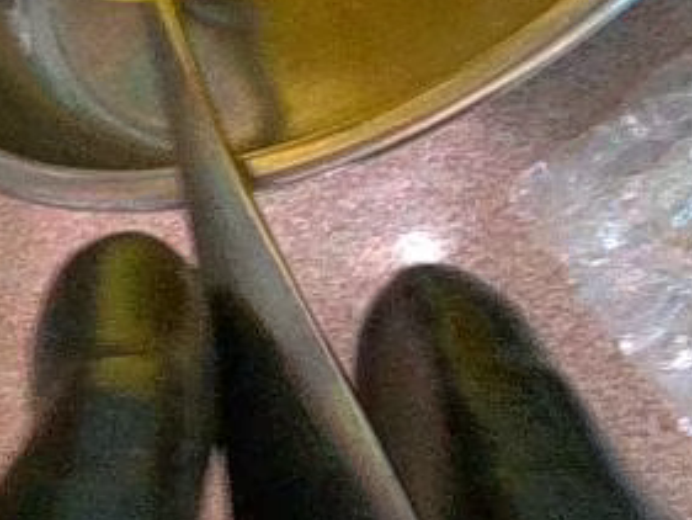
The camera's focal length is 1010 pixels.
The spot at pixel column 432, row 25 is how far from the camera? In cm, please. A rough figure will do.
14

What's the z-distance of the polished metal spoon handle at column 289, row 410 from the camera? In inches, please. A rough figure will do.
3

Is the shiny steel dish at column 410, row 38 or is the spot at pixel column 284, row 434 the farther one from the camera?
shiny steel dish at column 410, row 38

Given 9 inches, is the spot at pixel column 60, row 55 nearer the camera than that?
Yes.

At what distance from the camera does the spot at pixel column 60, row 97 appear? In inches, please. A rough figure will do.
6

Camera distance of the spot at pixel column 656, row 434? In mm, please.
109

